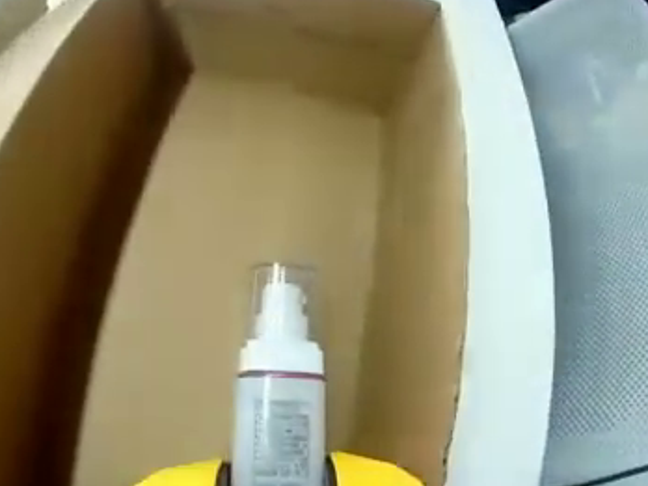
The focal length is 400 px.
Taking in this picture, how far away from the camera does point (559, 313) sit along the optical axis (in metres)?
0.254

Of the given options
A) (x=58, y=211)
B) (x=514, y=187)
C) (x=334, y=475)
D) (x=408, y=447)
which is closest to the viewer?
(x=334, y=475)

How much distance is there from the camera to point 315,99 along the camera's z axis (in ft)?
0.781

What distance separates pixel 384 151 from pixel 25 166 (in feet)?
0.624

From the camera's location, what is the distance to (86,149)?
15.0cm

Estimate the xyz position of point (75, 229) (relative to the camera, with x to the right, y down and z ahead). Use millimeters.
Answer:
(-111, -8, 152)

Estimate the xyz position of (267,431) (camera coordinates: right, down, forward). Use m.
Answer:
(-0.015, 0.051, 0.098)

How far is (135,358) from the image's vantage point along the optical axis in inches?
6.31

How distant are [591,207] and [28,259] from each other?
0.371m

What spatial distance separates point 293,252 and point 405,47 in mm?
128

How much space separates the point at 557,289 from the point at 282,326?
9.73 inches

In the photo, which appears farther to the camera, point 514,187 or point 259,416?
point 514,187

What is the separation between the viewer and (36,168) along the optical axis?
11.6 cm

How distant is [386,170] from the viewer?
219 millimetres

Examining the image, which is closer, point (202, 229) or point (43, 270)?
point (43, 270)

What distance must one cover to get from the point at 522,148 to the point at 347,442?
24.9 centimetres

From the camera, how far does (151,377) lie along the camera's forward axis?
0.159 meters

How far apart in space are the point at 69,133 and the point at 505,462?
0.915 ft

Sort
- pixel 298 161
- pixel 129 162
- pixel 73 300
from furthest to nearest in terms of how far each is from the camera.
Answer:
pixel 298 161
pixel 129 162
pixel 73 300

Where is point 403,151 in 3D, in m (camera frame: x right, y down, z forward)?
(0.041, -0.047, 0.196)

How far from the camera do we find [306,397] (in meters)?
0.107

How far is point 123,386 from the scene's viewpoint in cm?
15.4

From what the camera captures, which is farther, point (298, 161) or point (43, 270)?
point (298, 161)
